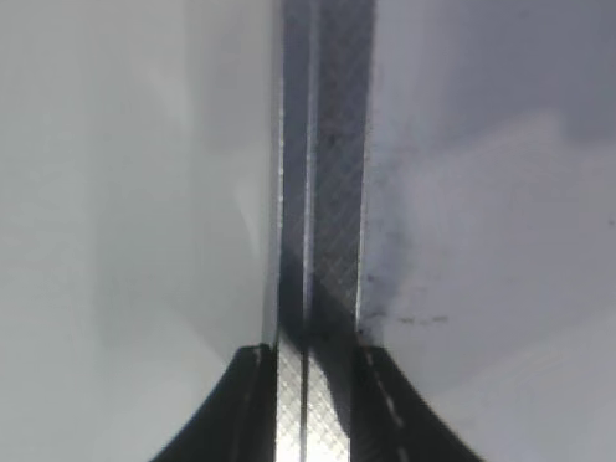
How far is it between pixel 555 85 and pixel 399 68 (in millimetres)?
27

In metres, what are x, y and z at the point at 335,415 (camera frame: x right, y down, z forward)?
(0.005, 0.036, 0.118)

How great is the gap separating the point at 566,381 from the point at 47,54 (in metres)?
0.11

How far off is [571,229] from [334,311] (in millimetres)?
45

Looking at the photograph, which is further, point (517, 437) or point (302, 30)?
point (517, 437)

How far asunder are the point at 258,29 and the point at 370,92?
2.1 centimetres

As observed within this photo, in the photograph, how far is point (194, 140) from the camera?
0.338ft

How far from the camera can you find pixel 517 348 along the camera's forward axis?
0.12 m

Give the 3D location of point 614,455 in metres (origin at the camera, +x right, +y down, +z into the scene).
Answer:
(0.062, 0.045, 0.125)

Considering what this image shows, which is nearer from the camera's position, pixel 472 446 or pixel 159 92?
pixel 159 92

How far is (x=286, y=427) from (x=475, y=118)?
0.07 meters

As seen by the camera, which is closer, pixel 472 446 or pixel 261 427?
pixel 261 427

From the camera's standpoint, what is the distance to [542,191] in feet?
0.36

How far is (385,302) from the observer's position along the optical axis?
0.369ft

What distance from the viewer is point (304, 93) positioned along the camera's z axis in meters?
0.10

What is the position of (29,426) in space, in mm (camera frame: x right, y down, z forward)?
(-54, 38, 118)

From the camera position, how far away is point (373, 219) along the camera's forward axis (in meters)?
0.11

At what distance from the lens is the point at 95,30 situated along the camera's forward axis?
3.83 inches

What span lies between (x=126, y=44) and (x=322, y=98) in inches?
1.29

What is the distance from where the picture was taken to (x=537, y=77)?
0.337 feet

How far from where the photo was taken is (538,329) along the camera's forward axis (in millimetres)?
116
